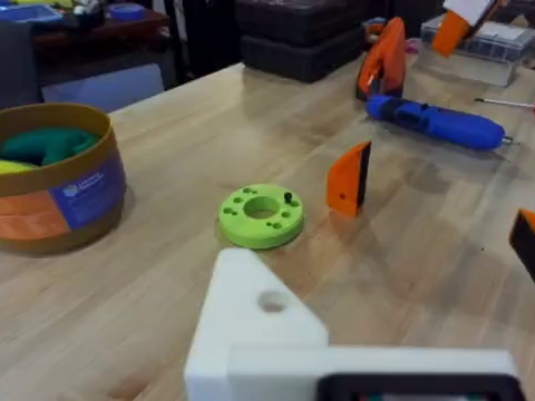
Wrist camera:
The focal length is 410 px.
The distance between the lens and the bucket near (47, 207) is 35 cm.
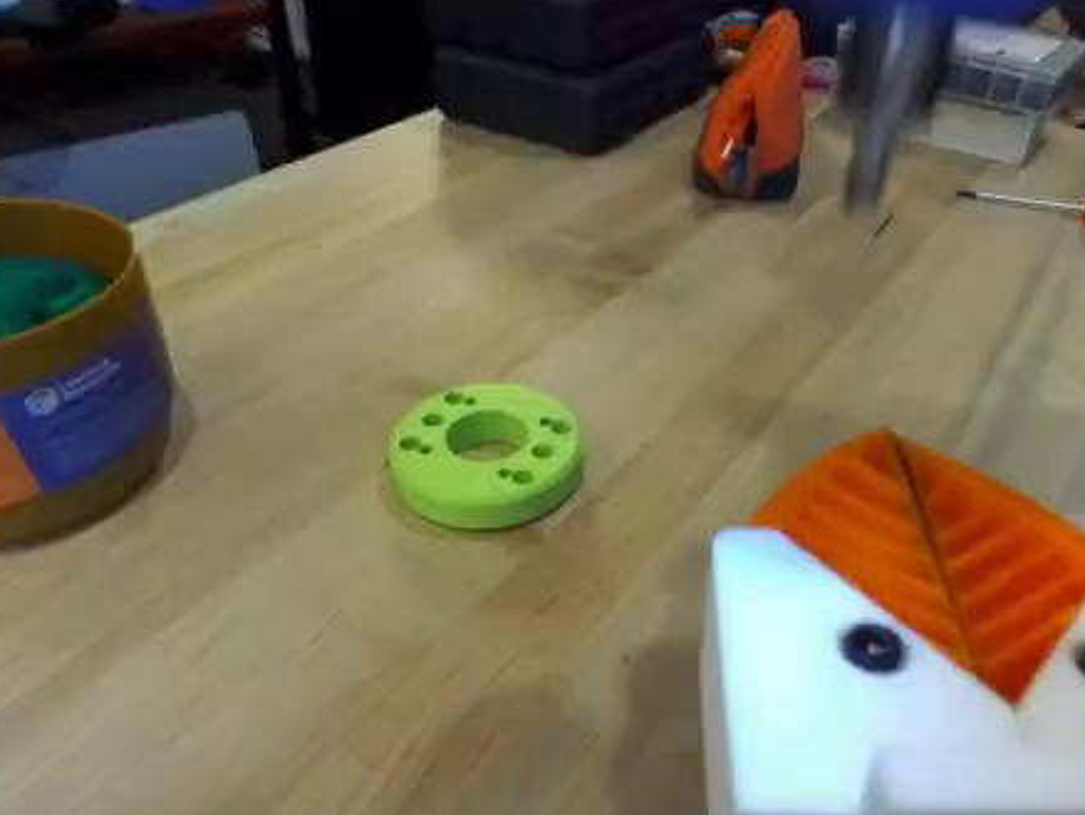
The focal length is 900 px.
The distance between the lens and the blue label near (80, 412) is 35 cm.
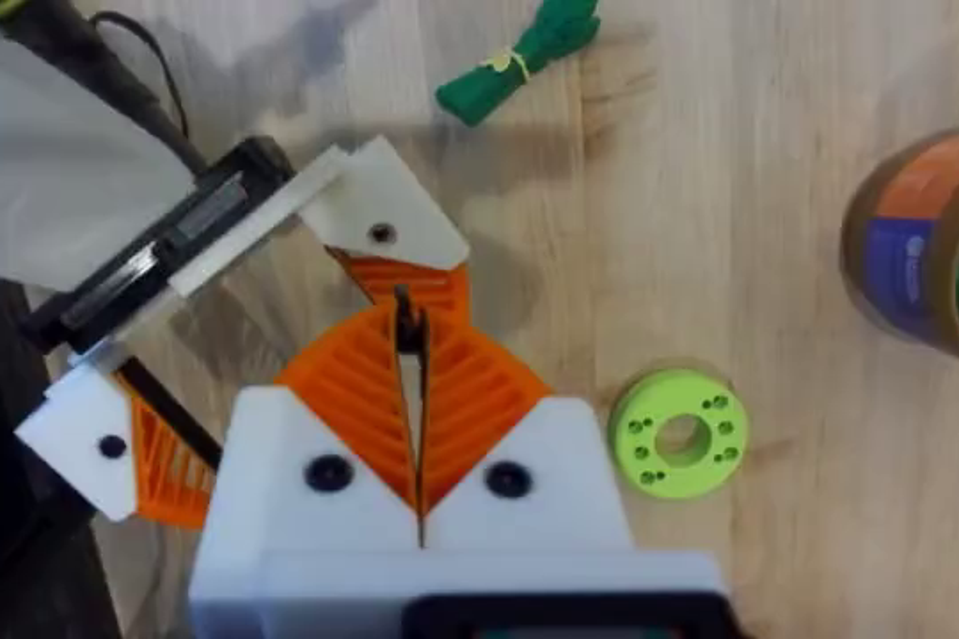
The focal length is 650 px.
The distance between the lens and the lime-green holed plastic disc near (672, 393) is 42 cm.
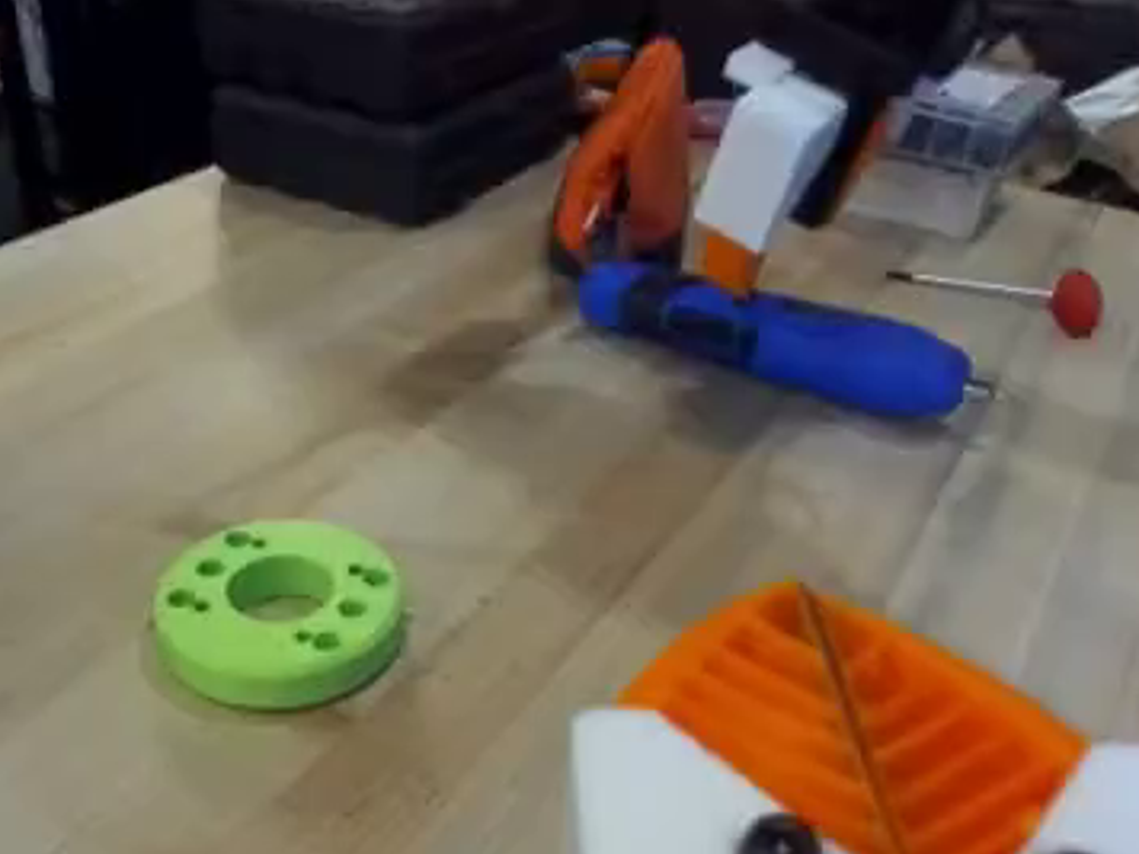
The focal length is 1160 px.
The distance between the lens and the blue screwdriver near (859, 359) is 56 cm.
